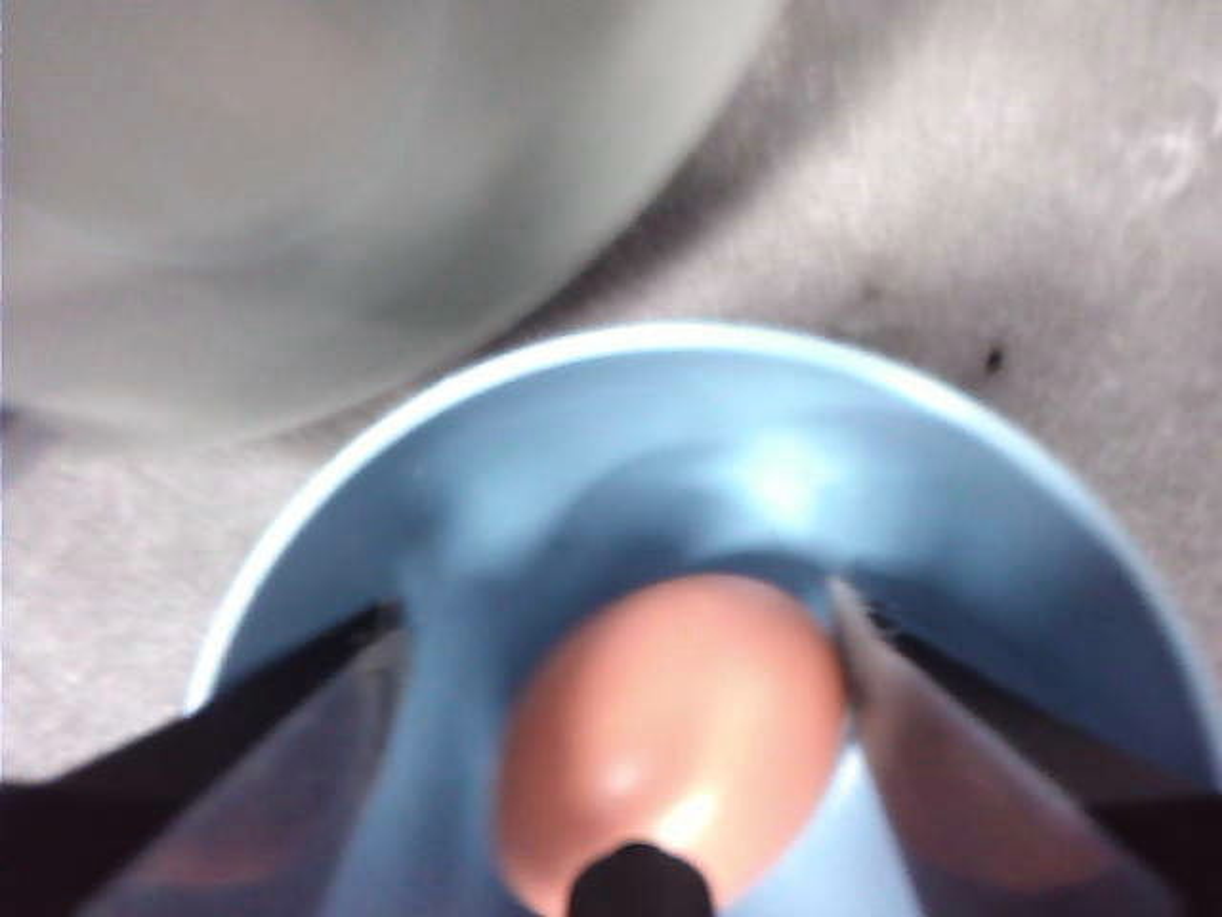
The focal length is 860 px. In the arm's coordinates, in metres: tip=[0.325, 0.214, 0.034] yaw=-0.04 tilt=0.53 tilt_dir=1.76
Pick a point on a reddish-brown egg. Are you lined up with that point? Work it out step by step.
Reddish-brown egg: at (669, 736)
Going straight down, the gripper lands at: (625, 622)
Error right in the image: about 0.009 m
Error up in the image: about -0.013 m
Image right, in the arm's axes = (cos(yaw), sin(yaw)) = (cos(-0.04), sin(-0.04)) = (0.999, -0.040)
Image up, in the arm's axes = (-sin(yaw), cos(yaw)) = (0.040, 0.999)
Move = error right * image right + error up * image up = 0.009 * (0.999, -0.040) + (-0.013) * (0.040, 0.999) = (0.008, -0.013) m
New position = tip + move = (0.325, 0.214) + (0.008, -0.013) = (0.333, 0.201) m
Distance to move = sqrt(0.008^2 + (-0.013)^2) = 0.015 m
Lined up (within 0.02 m)? 0.015 < 0.02, so yes
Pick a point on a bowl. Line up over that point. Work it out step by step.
Bowl: at (632, 381)
Going straight down, the gripper lands at: (625, 622)
Error right in the image: about 0.005 m
Error up in the image: about 0.031 m
Image right, in the arm's axes = (cos(yaw), sin(yaw)) = (cos(-0.04), sin(-0.04)) = (0.999, -0.040)
Image up, in the arm's axes = (-sin(yaw), cos(yaw)) = (0.040, 0.999)
Move = error right * image right + error up * image up = 0.005 * (0.999, -0.040) + 0.031 * (0.040, 0.999) = (0.006, 0.031) m
New position = tip + move = (0.325, 0.214) + (0.006, 0.031) = (0.331, 0.245) m
Distance to move = sqrt(0.006^2 + 0.031^2) = 0.032 m
Lined up already (within 0.02 m)? 0.032 >= 0.02, so no
